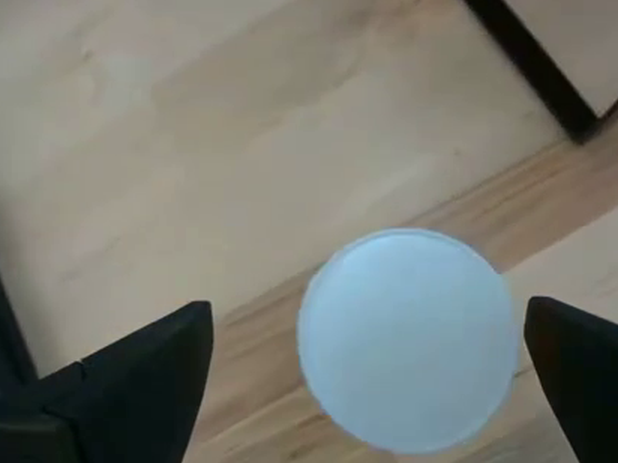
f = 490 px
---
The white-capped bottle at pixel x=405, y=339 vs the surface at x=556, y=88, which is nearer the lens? white-capped bottle at pixel x=405, y=339
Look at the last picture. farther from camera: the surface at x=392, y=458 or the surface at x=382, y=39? surface at x=382, y=39
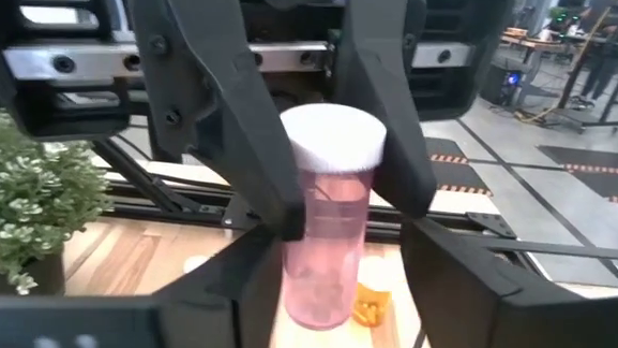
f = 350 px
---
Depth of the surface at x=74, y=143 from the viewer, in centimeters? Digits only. 32.6
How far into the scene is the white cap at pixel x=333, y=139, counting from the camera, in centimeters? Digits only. 7.8
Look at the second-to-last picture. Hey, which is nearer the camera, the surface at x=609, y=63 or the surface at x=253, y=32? surface at x=609, y=63
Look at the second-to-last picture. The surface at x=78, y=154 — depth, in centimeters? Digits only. 20.0
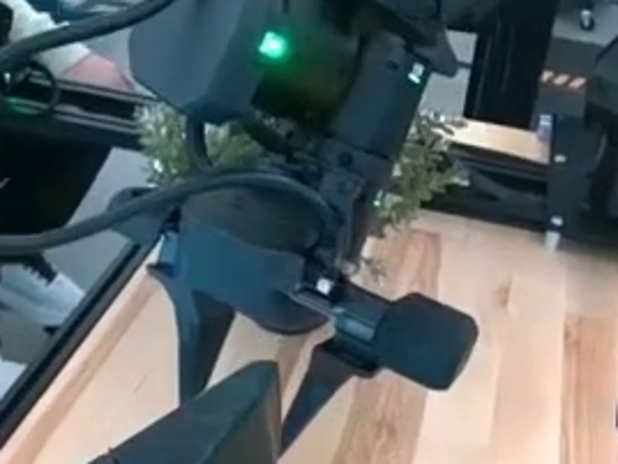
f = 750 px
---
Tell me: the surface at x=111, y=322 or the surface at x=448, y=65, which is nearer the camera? surface at x=448, y=65
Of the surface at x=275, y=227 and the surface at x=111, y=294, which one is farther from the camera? surface at x=111, y=294
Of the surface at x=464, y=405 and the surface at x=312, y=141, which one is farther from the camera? surface at x=464, y=405
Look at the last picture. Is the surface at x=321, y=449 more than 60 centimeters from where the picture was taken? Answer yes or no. no
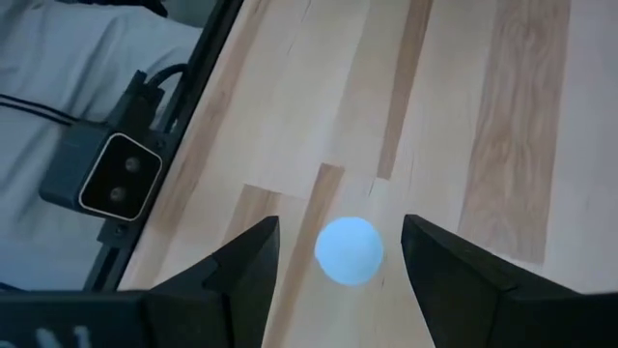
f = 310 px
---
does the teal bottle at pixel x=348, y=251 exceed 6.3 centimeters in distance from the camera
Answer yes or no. yes
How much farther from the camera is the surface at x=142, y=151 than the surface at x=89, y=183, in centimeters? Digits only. 2.7
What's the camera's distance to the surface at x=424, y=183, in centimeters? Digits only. 18.7
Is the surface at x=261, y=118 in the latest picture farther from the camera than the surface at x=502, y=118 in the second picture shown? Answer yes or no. no
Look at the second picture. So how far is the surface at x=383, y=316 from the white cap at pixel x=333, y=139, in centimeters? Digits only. 36.9
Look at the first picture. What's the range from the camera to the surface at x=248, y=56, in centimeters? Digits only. 19.3
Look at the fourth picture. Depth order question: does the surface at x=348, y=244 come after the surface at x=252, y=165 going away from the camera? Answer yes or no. no
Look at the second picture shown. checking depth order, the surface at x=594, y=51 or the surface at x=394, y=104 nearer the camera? surface at x=394, y=104
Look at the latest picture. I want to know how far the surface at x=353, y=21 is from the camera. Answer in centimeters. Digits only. 22.9
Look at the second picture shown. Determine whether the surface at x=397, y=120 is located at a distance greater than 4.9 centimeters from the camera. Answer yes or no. yes
